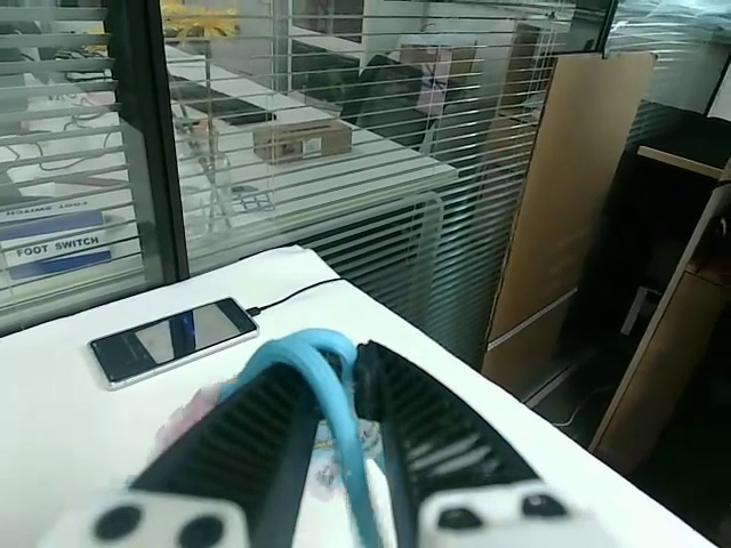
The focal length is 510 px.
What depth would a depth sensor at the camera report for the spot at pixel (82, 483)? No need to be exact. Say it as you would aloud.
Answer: forty-two centimetres
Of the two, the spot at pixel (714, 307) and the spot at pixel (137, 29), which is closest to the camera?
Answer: the spot at pixel (137, 29)
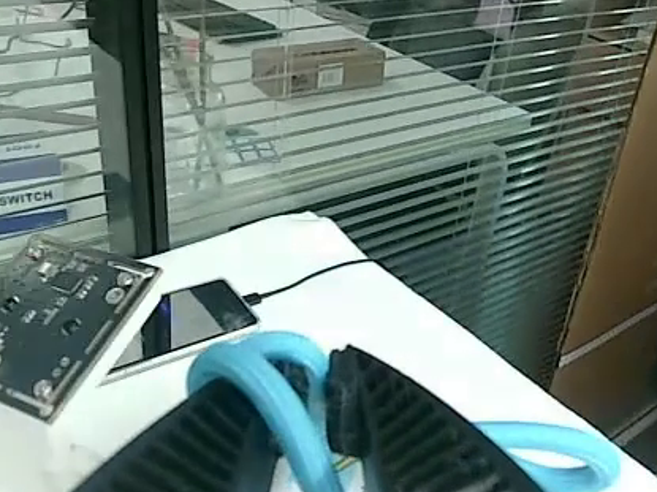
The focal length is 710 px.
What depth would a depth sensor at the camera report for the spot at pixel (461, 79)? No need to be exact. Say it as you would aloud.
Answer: eighty-seven centimetres
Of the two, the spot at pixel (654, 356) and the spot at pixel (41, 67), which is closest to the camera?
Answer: the spot at pixel (41, 67)
